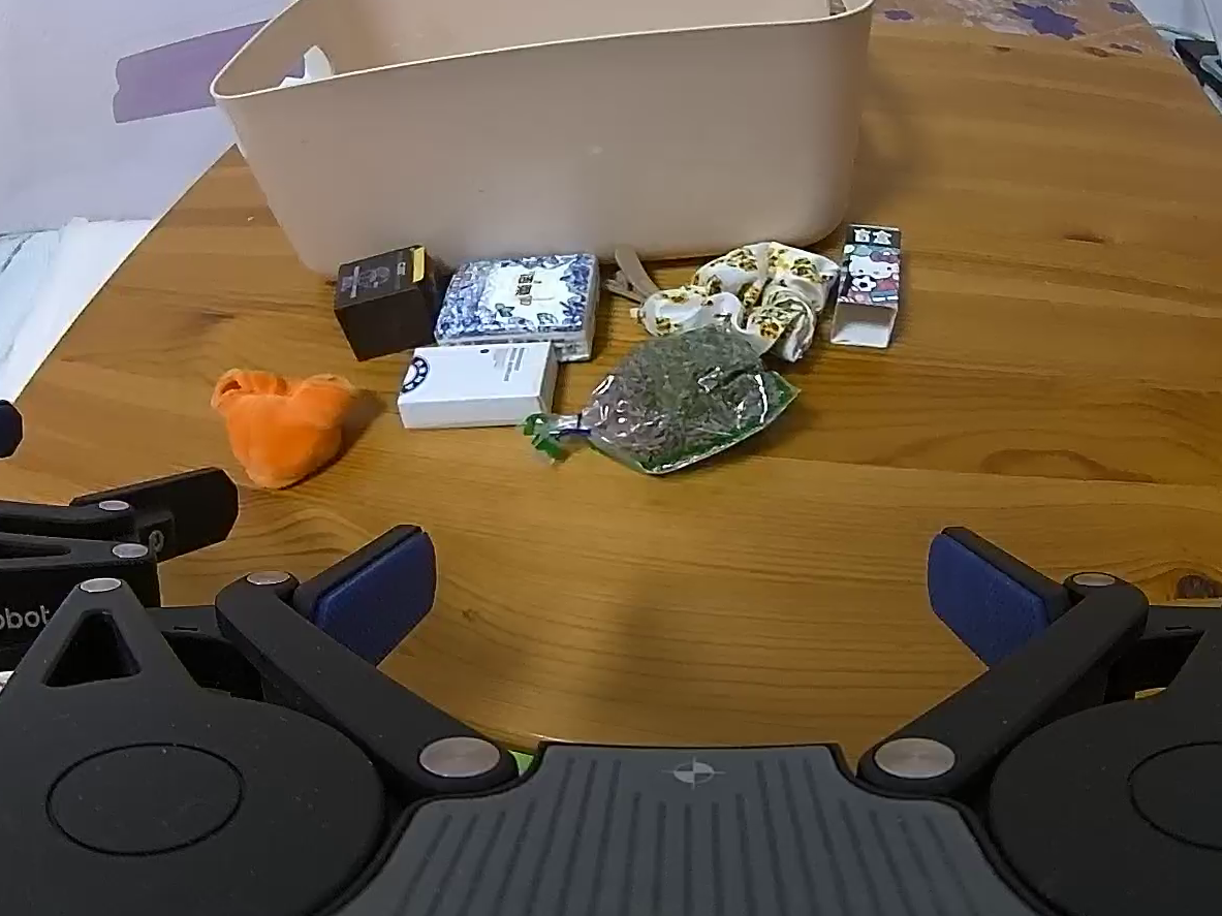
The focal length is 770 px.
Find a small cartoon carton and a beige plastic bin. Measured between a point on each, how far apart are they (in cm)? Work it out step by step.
Small cartoon carton: at (869, 287), depth ≈ 29.8 cm
Beige plastic bin: at (574, 117), depth ≈ 28.1 cm
Offset in the image plane ≈ 13.1 cm
Depth offset = 29.8 - 28.1 = 1.7 cm
Total distance = √(offset in the image plane² + depth offset²) = √(13.1² + 1.7²) = 13.2 cm
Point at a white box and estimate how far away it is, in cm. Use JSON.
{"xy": [478, 390], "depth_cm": 28.4}
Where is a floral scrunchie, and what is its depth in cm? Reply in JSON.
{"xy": [760, 292], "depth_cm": 30.7}
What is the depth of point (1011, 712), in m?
0.063
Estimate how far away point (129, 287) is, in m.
0.386
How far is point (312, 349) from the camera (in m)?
0.331
